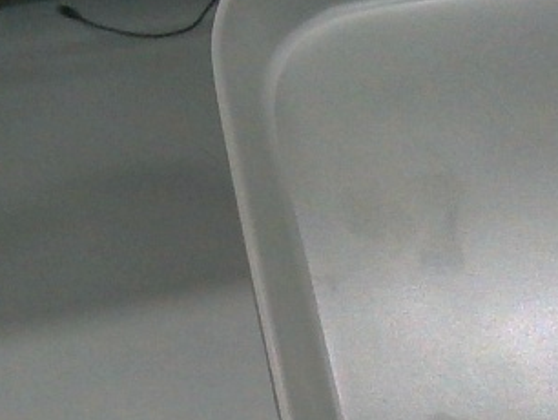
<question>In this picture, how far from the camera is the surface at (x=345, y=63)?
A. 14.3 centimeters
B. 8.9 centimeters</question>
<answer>A. 14.3 centimeters</answer>
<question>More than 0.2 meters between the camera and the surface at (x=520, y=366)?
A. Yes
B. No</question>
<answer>B. No</answer>
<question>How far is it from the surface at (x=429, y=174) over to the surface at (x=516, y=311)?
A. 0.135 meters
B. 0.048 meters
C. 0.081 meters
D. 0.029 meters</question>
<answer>D. 0.029 meters</answer>
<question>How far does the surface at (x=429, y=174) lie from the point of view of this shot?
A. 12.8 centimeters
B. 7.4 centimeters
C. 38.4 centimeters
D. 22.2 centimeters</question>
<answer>A. 12.8 centimeters</answer>
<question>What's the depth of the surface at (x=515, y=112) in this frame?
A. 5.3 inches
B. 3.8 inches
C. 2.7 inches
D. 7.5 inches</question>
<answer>A. 5.3 inches</answer>
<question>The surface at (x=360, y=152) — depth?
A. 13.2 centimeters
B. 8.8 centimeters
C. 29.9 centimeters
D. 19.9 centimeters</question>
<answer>A. 13.2 centimeters</answer>
